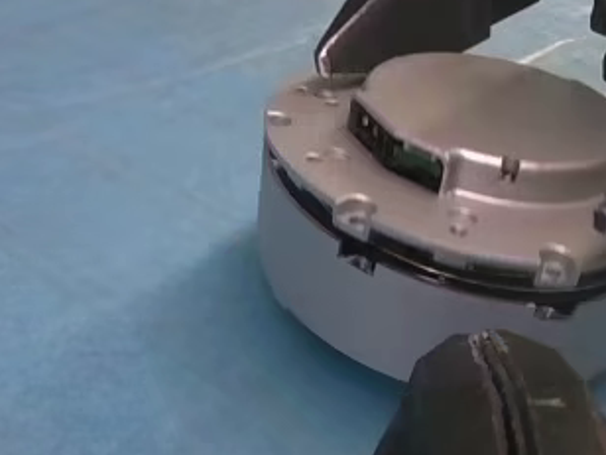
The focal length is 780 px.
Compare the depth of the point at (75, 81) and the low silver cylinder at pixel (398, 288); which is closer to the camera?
the low silver cylinder at pixel (398, 288)
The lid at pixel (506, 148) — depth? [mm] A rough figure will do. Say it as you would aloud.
one hundred thirty-eight millimetres
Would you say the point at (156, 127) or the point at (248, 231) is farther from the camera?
the point at (156, 127)
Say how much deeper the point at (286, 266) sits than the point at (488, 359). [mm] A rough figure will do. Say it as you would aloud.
seventy millimetres
